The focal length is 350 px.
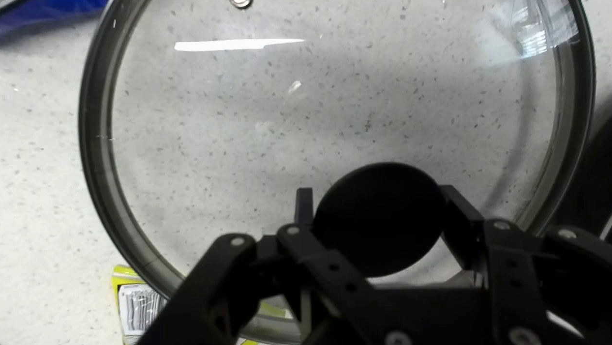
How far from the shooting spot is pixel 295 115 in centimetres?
21.9

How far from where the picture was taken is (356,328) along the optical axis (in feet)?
0.238

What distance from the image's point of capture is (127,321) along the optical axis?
247 millimetres

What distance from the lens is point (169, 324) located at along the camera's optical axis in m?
0.082

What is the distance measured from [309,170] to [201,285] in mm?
151

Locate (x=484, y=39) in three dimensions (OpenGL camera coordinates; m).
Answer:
(0.107, 0.080, -0.209)

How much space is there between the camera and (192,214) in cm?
24.6

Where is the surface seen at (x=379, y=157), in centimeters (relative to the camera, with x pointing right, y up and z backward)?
(5.0, 1.0, -24.0)

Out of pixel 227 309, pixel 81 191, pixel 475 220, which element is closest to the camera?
pixel 227 309

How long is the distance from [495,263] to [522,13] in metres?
0.179

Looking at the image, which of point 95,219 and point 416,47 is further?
point 95,219

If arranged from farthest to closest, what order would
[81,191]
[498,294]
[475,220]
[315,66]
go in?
[81,191] > [315,66] > [475,220] > [498,294]

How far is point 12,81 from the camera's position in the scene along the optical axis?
193 mm

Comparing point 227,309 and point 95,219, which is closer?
point 227,309

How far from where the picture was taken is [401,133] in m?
0.234

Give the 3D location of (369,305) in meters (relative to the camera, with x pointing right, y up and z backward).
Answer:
(0.014, -0.030, -0.079)

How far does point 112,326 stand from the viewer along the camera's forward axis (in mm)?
289

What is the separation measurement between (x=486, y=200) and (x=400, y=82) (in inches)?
4.83

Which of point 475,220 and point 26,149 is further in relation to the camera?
point 26,149

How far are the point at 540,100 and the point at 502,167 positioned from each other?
0.052m

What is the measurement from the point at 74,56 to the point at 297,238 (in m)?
0.164

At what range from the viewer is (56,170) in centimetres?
22.0

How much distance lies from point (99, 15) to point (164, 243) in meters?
0.150
